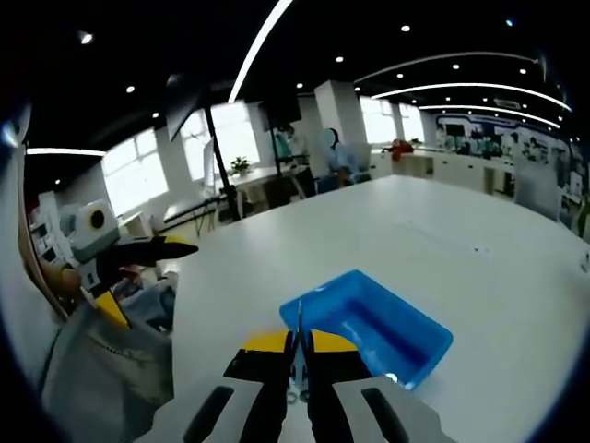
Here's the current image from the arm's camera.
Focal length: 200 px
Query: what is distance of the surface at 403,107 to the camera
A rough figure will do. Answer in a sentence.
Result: Measured from the camera, the surface at 403,107 is 460 cm away.
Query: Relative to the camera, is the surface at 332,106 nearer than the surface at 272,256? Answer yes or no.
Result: no
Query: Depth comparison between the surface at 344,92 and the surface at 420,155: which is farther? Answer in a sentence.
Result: Of the surface at 344,92 and the surface at 420,155, the more distant from the viewpoint is the surface at 344,92.
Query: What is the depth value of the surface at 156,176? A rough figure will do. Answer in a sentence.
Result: From where the picture was taken, the surface at 156,176 is about 332 cm away.
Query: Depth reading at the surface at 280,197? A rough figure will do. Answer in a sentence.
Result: The surface at 280,197 has a depth from the camera of 263 cm.
